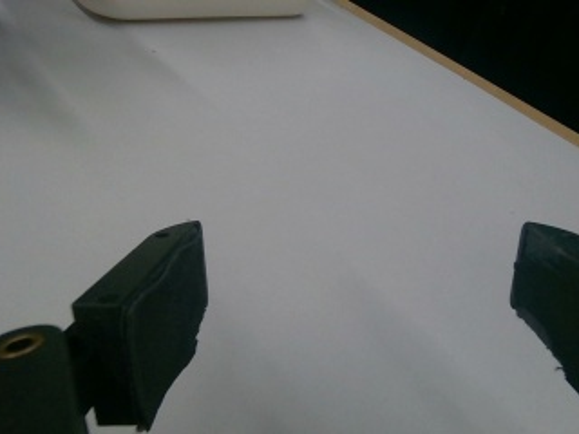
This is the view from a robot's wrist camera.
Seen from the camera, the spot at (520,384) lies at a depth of 0.166 meters.
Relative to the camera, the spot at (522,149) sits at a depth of 0.327 meters.
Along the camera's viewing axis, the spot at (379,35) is 0.466 meters out.
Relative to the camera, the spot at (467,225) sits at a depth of 0.238 meters.
